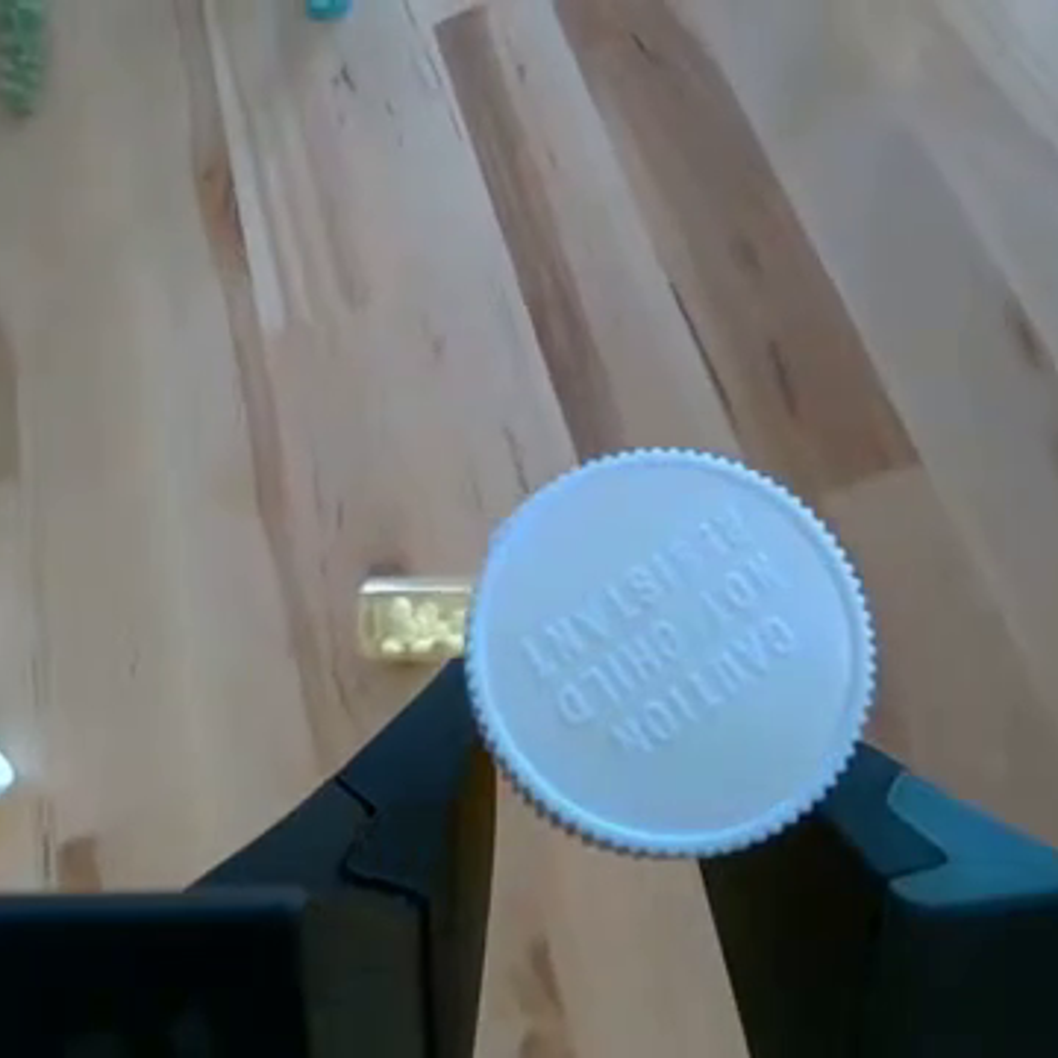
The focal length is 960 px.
Query: Determine whether the white cap at (668, 618) is wider than 0.6 in. (yes/no)
Result: Yes
